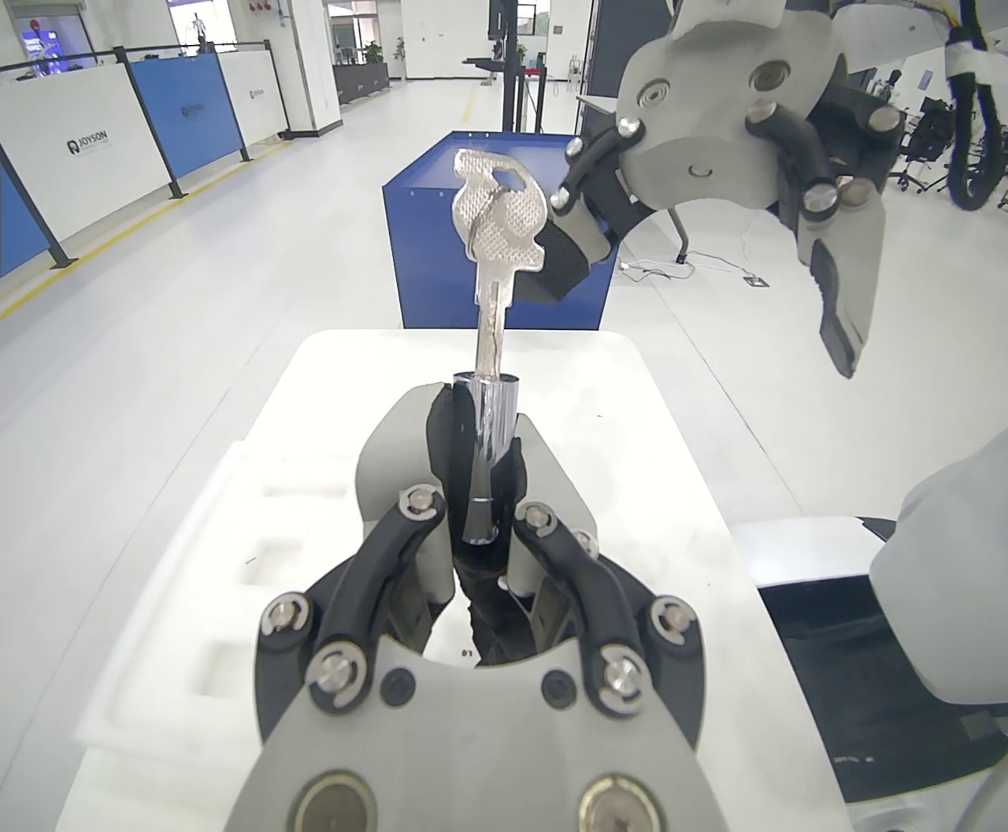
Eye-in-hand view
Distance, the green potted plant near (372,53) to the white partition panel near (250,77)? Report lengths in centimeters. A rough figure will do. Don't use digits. two hundred fifty centimetres
